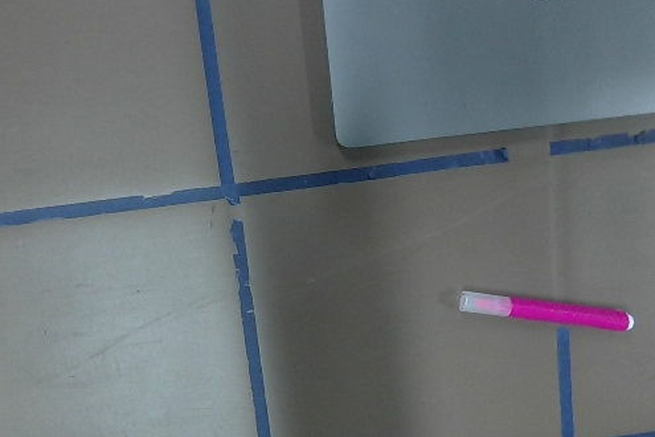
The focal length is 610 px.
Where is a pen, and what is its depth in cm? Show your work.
Pixel: (544, 309)
Opposite edges: (458, 300), (633, 322)
Span in the image = √((633 − 458)² + (322 − 300)²) = 176 px
Physical span ≈ 13.8 cm
Distance = focal length × physical span / span in the image = 610 × 13.8 / 176 = 47.8 cm
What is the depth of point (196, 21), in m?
0.43
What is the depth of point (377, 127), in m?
0.44
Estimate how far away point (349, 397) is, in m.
0.48
